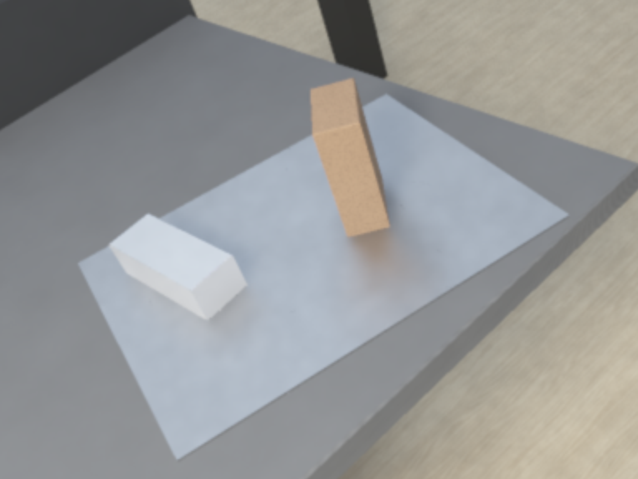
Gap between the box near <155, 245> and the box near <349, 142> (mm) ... 88 mm
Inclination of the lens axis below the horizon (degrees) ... 38°
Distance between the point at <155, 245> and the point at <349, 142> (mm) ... 180 mm
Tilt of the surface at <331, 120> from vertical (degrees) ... 89°
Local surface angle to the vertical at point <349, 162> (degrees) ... 0°
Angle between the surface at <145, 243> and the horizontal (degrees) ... 0°
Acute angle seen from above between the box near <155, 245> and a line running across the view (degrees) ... 44°
